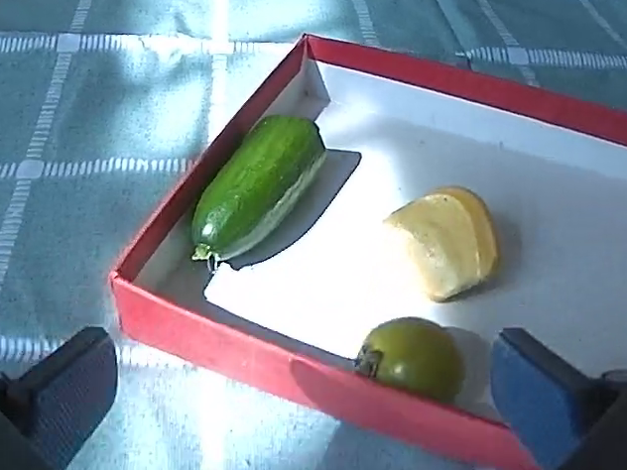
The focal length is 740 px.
(1) Swinging the camera left or right would put the yellow fruit chunk farther from the centre of view. Which is it?
Solution: left
(2) A person stands in front of the camera, facing it. Which of their hands, right or left, is nearer to the small green round fruit at column 414, row 369?
Solution: left
